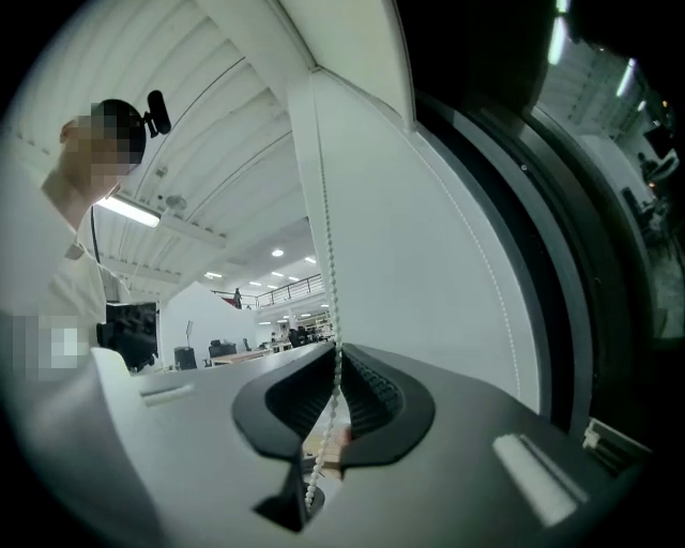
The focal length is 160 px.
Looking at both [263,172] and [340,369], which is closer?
[340,369]

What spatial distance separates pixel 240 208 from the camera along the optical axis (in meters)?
1.668

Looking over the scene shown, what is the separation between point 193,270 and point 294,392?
3275 mm

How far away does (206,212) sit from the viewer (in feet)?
4.976

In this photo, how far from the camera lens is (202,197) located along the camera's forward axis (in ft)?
4.343

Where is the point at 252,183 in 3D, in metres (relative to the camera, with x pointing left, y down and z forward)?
(0.929, -0.878, 1.437)

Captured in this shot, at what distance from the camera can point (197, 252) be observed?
6.728 feet

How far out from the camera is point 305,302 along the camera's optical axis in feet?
16.442

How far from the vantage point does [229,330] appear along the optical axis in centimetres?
409.0

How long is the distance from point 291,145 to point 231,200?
917 mm

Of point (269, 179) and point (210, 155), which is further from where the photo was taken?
point (269, 179)

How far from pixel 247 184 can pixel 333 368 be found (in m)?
1.894

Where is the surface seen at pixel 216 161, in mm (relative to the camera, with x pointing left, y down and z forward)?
(1113, -955, 1063)

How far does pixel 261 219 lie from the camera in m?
1.850

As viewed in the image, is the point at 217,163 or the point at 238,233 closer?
the point at 217,163

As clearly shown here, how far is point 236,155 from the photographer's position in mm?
1106

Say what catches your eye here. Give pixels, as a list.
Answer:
- white bead chain [326, 213]

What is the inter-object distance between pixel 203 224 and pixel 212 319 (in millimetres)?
3431
